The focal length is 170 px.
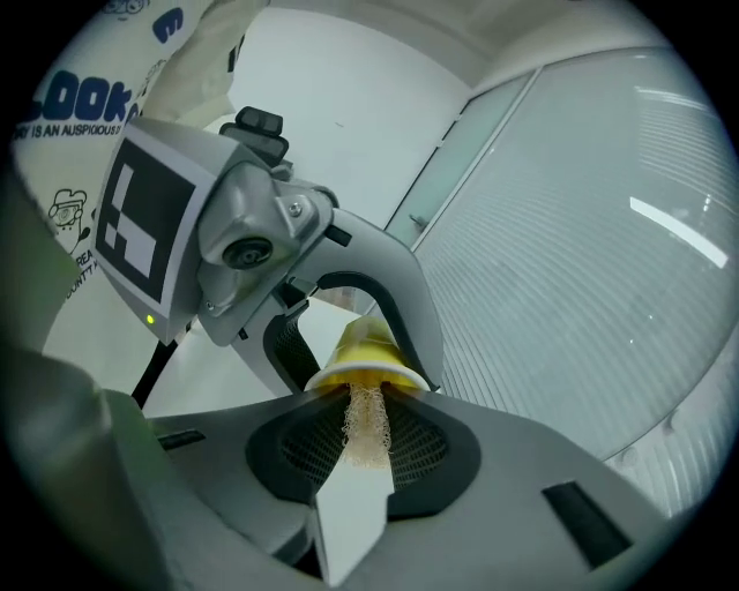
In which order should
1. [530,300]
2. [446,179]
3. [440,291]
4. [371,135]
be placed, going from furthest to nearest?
[371,135]
[446,179]
[440,291]
[530,300]

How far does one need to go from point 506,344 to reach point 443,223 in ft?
2.047

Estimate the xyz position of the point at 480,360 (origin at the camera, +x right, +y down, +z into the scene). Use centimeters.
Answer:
(29.7, 18.1, 40.5)

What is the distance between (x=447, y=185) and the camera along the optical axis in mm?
840

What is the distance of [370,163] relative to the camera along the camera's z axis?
1337 mm

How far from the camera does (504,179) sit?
49.2 centimetres

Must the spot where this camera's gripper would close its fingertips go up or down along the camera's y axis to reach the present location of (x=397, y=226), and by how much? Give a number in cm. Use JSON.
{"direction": "up", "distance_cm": 58.9}

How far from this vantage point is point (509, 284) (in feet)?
1.307

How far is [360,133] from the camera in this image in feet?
3.873

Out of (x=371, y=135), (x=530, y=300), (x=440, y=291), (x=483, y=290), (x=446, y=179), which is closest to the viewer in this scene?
(x=530, y=300)

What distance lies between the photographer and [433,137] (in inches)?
46.71

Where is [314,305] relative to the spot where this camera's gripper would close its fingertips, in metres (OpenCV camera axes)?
(-0.132, -0.023, 0.319)

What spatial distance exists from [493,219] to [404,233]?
69.3cm

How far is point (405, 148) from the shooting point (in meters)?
1.255

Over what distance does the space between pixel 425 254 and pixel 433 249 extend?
0.183ft

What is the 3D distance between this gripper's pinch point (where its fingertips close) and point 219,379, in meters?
0.239

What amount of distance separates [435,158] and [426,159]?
18.8 cm

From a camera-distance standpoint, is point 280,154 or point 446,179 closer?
point 446,179

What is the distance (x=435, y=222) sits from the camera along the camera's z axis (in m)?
0.830

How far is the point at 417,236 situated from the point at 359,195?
2.901 feet

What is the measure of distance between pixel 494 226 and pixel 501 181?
212 mm

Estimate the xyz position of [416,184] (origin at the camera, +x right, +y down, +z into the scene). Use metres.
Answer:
(0.401, -0.949, 1.344)

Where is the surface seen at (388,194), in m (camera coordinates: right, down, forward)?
(0.173, -0.927, 1.502)

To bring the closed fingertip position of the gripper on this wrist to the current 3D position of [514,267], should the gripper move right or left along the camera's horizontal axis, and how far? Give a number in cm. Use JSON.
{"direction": "right", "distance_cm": 40.5}

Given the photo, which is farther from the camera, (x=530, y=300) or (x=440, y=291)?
(x=440, y=291)

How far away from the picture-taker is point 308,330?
0.368 meters

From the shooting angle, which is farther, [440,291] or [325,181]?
[325,181]
